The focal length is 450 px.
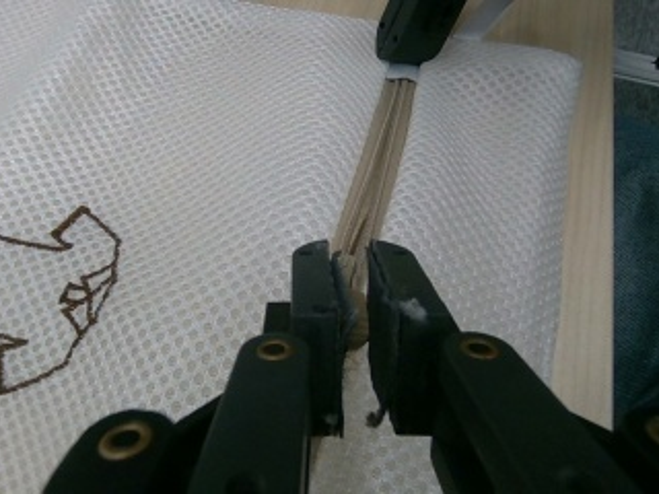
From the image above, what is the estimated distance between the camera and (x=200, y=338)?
0.138 metres

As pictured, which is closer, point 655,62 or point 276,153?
point 276,153

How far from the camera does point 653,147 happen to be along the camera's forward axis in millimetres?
239

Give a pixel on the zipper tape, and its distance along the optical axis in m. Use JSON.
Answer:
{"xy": [375, 155], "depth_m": 0.169}

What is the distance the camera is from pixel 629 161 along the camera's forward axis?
23.7 cm

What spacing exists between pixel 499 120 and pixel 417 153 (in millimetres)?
38

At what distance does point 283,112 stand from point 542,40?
0.421ft

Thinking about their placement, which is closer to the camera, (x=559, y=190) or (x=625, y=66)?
(x=559, y=190)

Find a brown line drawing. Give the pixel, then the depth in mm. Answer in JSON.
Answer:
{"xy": [31, 299], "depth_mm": 140}

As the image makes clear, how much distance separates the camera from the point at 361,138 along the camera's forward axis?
0.173 metres

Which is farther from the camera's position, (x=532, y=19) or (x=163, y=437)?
(x=532, y=19)

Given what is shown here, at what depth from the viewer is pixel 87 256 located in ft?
0.486

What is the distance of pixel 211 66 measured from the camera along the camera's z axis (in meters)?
0.189

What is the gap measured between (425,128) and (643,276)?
14.3 centimetres

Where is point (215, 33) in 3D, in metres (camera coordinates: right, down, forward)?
(-0.051, -0.095, 0.196)

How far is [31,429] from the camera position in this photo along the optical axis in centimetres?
12.5

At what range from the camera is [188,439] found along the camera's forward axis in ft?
0.206

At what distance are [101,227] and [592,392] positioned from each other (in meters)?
0.171

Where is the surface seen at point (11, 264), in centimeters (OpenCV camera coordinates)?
(-10.7, 0.6, 14.5)
